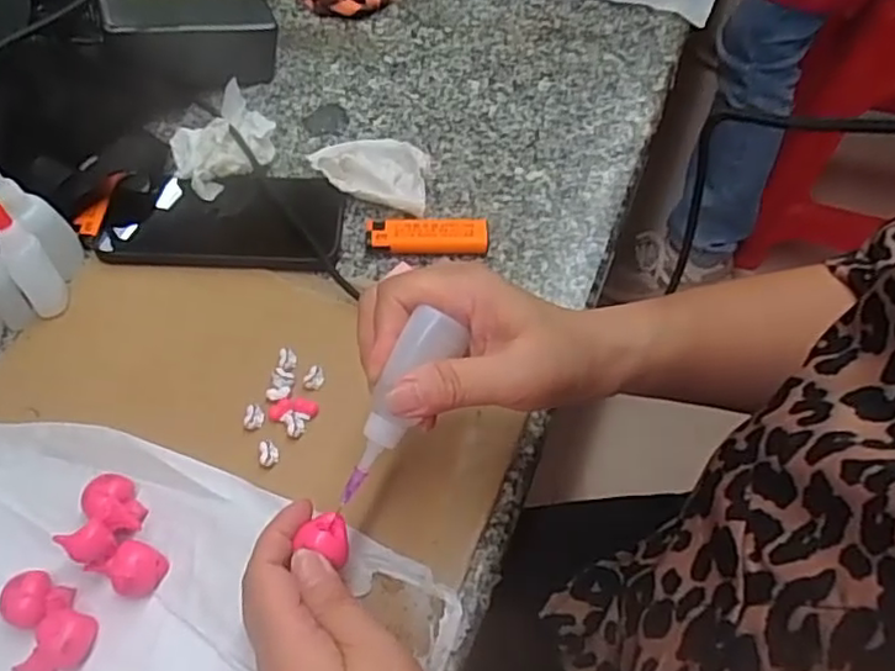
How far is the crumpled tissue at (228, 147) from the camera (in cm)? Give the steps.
Edge pixels: (182, 181), (261, 112)
Real span ≈ 7.7 cm
Span in the image = √((261 - 182)² + (181 - 112)²) = 105 px
Focal length ≈ 730 px
Distance from the camera = focal length · real span / span in the image = 730 · 7.7 / 105 = 53.5 cm
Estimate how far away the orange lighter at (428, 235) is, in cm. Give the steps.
Edge pixels: (366, 237), (488, 237)
Real span ≈ 8.2 cm
Span in the image = 488 - 366 = 122 px
Distance from the camera = focal length · real span / span in the image = 730 · 8.2 / 122 = 49.1 cm
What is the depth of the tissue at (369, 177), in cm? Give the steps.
Edge pixels: (307, 160), (428, 175)
Real span ≈ 8.8 cm
Span in the image = √((428 - 307)² + (175 - 160)²) = 122 px
Distance from the camera = focal length · real span / span in the image = 730 · 8.8 / 122 = 52.7 cm
